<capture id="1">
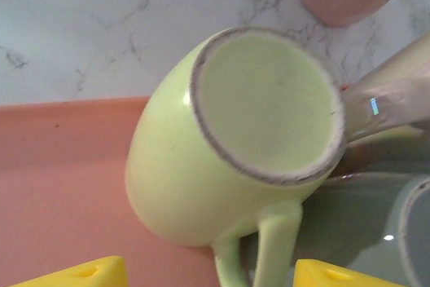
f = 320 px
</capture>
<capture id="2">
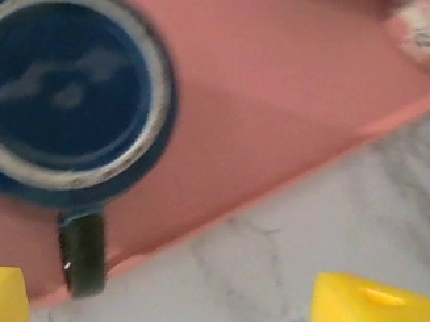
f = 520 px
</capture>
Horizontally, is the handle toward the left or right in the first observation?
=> Right
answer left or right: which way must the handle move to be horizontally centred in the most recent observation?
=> Right
